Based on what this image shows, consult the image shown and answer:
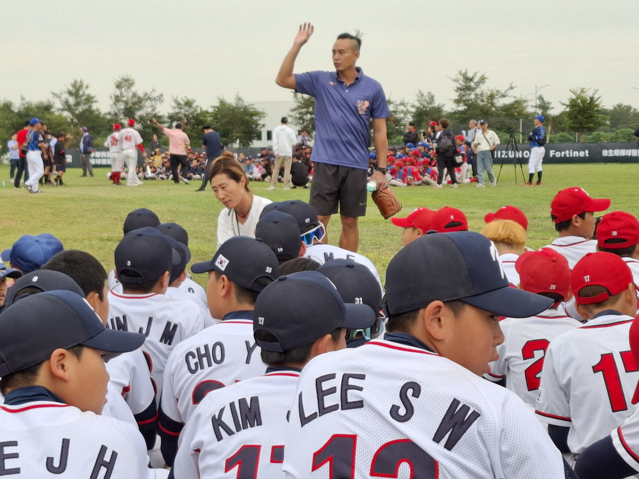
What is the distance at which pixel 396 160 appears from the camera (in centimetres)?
2127

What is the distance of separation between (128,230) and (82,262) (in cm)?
219

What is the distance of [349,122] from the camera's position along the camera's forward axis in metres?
7.01

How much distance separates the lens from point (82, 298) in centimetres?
224

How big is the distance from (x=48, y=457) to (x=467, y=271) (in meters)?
1.23

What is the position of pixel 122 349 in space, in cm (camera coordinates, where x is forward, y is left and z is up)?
(218, 63, -35)

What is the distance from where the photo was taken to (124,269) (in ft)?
12.0

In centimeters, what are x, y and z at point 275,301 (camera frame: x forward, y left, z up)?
(231, 15, -21)

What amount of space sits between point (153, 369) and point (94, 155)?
39.6 meters

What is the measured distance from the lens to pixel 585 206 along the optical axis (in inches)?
204

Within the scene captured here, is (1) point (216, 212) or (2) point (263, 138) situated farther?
(2) point (263, 138)

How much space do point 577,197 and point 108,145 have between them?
1894 cm

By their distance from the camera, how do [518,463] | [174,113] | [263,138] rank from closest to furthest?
[518,463]
[174,113]
[263,138]

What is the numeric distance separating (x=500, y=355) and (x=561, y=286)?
49 cm

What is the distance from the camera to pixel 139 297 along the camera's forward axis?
3609mm

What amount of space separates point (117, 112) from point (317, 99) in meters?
57.4

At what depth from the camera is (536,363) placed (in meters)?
3.33

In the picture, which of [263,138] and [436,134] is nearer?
[436,134]

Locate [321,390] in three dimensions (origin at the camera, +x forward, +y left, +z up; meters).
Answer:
(1.75, 0.00, -0.39)

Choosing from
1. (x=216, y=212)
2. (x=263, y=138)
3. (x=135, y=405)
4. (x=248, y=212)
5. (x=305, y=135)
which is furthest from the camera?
(x=263, y=138)

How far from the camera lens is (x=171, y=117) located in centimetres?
5872

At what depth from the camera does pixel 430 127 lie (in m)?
23.7
